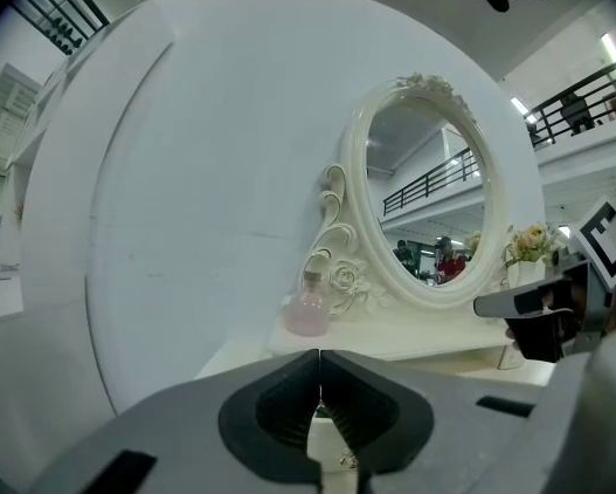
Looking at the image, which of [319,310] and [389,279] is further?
[389,279]

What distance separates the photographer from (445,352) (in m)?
0.23

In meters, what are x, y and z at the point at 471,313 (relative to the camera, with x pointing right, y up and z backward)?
(0.450, -0.172, -0.352)

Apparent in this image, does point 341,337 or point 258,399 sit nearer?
point 258,399

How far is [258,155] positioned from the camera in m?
0.40

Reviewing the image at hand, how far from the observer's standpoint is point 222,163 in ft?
1.31

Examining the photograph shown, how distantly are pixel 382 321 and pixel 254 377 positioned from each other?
35.7cm

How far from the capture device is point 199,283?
1.242 feet

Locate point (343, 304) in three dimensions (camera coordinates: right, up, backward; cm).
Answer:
(7.1, -11.8, -34.1)

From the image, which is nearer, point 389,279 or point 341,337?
point 341,337

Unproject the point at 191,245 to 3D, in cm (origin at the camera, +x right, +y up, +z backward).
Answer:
(-28.1, 0.9, -38.5)

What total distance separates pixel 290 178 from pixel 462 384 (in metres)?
0.43

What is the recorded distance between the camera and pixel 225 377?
6.3cm

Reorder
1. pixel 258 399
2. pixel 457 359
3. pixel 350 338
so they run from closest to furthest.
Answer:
1. pixel 258 399
2. pixel 350 338
3. pixel 457 359

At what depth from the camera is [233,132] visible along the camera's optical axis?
405 mm

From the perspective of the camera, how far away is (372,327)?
1.091ft

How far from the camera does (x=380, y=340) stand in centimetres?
27.0

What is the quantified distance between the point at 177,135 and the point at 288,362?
62.0 centimetres

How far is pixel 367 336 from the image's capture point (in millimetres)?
283

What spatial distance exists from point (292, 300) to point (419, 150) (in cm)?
53.4

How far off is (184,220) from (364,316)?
0.48 metres

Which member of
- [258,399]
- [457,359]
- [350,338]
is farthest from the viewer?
[457,359]

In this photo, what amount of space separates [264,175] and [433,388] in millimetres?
445
